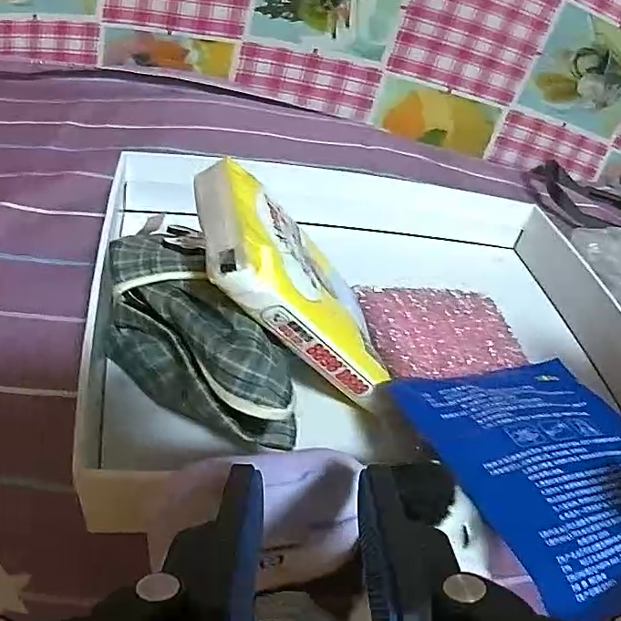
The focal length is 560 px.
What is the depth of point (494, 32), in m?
0.40
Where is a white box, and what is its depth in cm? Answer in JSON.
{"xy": [605, 309], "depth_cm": 28.4}
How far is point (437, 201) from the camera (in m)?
0.33
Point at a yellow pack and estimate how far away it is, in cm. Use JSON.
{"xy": [286, 291], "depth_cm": 17.4}
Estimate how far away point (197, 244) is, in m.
0.22
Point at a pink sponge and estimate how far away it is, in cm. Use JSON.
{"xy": [432, 332], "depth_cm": 25.5}
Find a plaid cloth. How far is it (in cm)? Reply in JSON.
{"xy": [195, 346], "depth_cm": 17.9}
